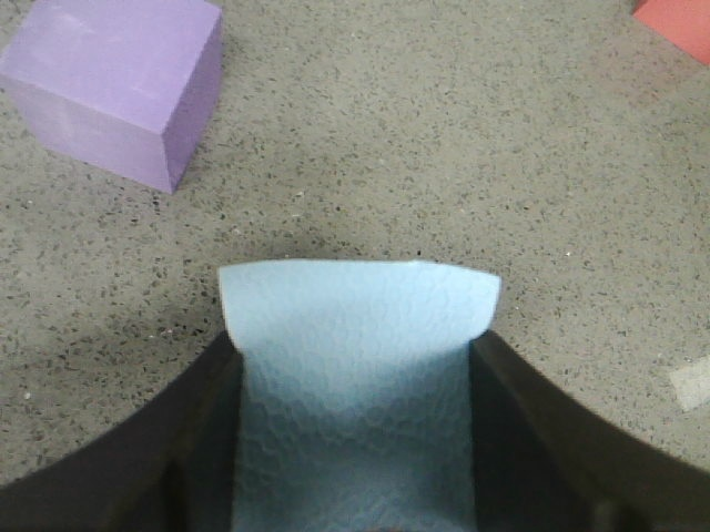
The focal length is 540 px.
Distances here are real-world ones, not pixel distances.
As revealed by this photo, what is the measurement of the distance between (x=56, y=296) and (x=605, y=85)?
318 mm

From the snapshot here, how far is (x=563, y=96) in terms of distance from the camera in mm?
323

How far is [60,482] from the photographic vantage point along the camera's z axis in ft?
0.217

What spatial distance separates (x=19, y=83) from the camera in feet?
0.613

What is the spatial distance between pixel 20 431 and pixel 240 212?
0.399 ft

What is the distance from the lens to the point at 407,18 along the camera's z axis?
31.0 centimetres

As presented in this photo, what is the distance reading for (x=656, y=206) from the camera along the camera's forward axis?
12.49 inches

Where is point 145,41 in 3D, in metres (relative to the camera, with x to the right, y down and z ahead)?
(-0.076, -0.073, 0.200)

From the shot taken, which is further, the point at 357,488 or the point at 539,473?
the point at 357,488

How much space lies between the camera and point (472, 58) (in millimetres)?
314

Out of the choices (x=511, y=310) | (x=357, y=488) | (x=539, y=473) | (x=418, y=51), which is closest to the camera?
(x=539, y=473)

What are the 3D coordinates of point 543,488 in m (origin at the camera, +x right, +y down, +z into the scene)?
(0.026, 0.034, 0.075)

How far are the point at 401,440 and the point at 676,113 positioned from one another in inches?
12.86

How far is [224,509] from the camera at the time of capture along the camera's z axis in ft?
0.315

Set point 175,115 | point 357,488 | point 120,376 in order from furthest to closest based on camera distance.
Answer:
point 120,376
point 175,115
point 357,488

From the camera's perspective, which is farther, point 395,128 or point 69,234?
point 395,128

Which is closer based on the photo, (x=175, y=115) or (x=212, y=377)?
(x=212, y=377)

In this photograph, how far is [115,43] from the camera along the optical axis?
0.196 m

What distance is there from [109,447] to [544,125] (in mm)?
293

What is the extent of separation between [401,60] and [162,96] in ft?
0.489

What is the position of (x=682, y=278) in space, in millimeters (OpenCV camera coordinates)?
(183, 21, 308)

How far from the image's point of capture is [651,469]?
6.8cm

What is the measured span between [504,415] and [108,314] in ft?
0.609
